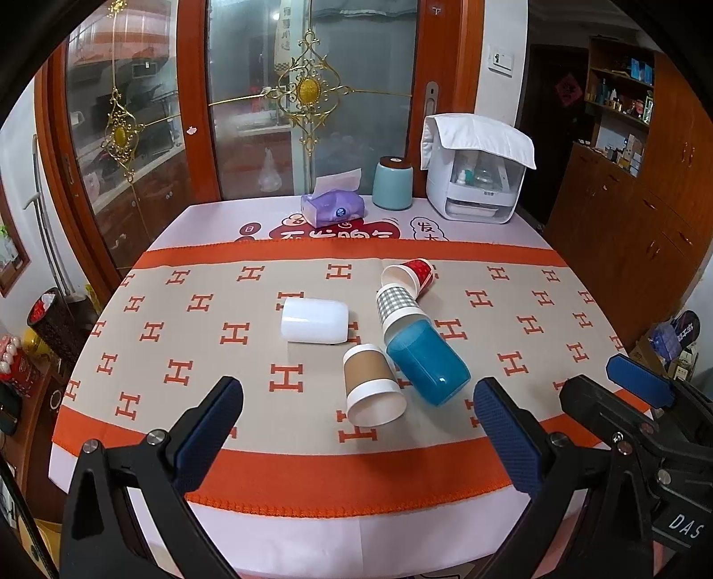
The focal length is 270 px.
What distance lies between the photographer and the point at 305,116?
651 millimetres

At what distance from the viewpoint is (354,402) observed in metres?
0.277

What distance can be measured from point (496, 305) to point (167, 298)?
64.2 centimetres

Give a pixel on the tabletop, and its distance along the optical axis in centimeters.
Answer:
[312, 526], 22.0 centimeters

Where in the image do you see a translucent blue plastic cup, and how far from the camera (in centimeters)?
(428, 363), 32.5 centimeters

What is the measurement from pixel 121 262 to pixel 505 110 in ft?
5.837

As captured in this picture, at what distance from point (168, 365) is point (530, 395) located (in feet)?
1.840

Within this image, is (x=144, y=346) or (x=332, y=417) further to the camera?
(x=144, y=346)

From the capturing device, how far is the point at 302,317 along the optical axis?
0.368 metres

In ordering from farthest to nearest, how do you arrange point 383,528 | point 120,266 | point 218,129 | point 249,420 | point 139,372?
1. point 120,266
2. point 218,129
3. point 139,372
4. point 249,420
5. point 383,528

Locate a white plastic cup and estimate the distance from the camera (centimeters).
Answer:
(314, 321), 37.0 centimeters

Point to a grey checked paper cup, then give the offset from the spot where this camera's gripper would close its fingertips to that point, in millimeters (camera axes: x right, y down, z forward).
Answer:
(396,305), offset (58, -30, 246)

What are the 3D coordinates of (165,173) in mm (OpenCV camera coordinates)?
(-1125, -766, 1202)

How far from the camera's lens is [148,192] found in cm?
118.9

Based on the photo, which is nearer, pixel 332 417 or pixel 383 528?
pixel 383 528

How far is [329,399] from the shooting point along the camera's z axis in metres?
0.339

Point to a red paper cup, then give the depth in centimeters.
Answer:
(412,276), 42.2 centimeters

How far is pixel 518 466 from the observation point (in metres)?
0.066

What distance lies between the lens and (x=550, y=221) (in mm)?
1913

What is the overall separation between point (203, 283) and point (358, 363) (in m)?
0.364

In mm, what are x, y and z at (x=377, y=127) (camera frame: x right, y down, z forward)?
(68, -522, 699)

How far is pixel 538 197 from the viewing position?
233.7 centimetres
